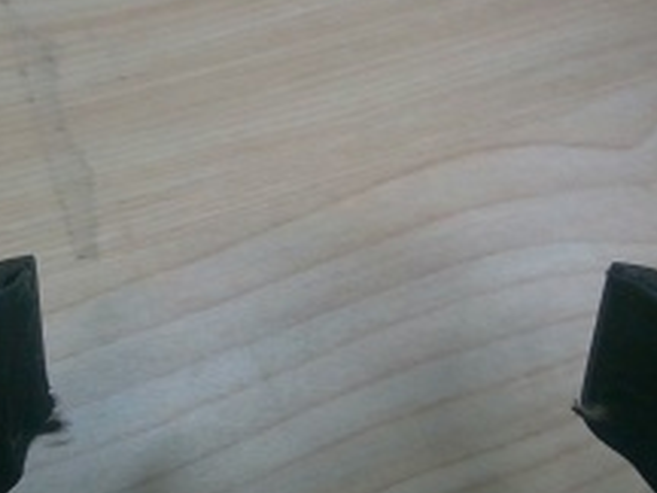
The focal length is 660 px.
Which sits in front relative to the camera, the surface at (235,47) or the surface at (135,284)? -> surface at (135,284)
How do the surface at (482,181) and the surface at (384,439) compare, which is closer to the camera? -> surface at (384,439)
The surface at (114,327) — depth? (in cm) -> 12.9
What depth would a depth sensor at the camera report for the surface at (38,214)? (in cm) -> 14.3
I want to know how far the surface at (38,214) is from the surface at (384,439). (in cm) -> 8.9
